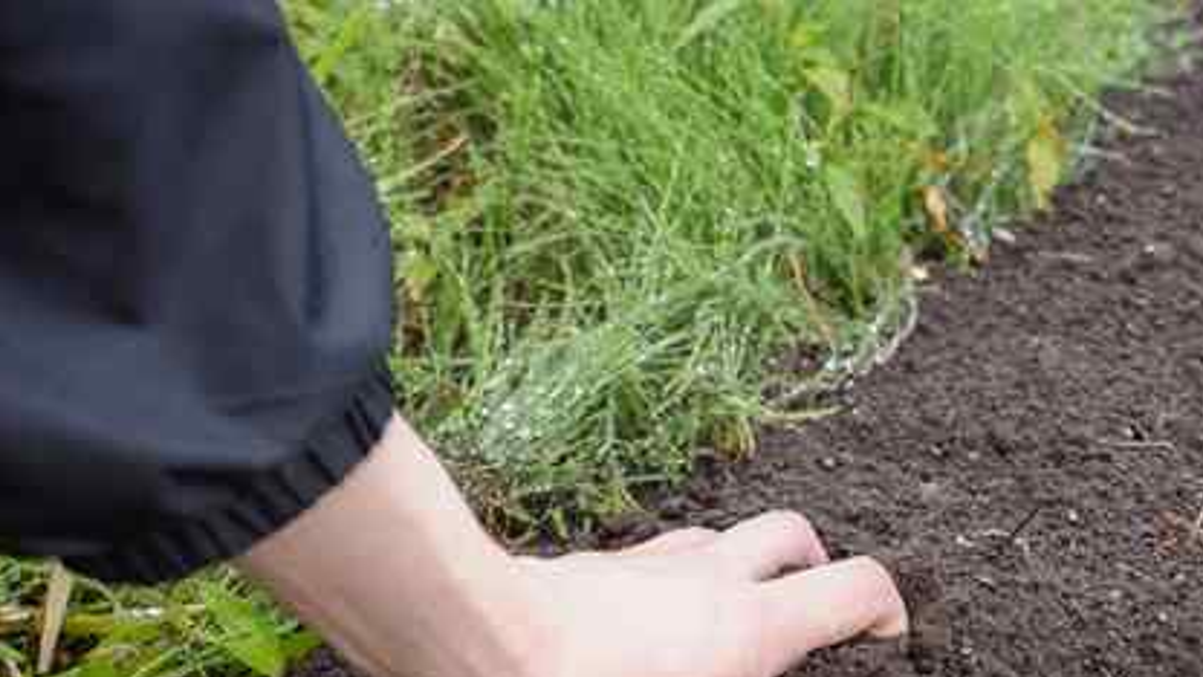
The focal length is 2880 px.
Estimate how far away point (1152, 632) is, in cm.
108.0
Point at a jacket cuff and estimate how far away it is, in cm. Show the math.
Position in the image: (255, 499)
Edges: (102, 580), (394, 403)
Apparent size = √((394 - 102)² + (580 - 403)²) = 341 px
Actual size ≈ 9.5 cm
Depth = focal length · actual size / apparent size = 2880 · 9.5 / 341 = 80.2 cm
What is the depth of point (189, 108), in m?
0.771
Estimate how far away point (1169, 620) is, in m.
1.083
